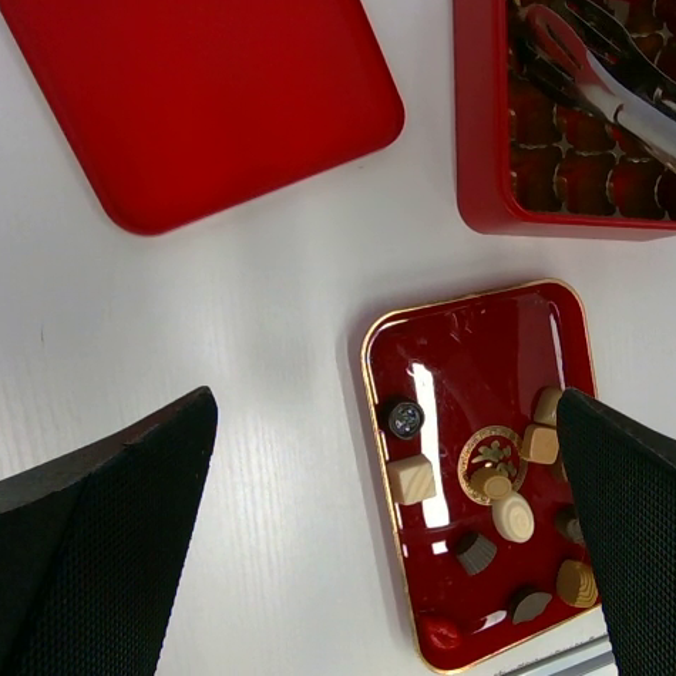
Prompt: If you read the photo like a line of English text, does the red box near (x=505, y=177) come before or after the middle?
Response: after

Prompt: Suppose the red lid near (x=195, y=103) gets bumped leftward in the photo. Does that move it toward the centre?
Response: no

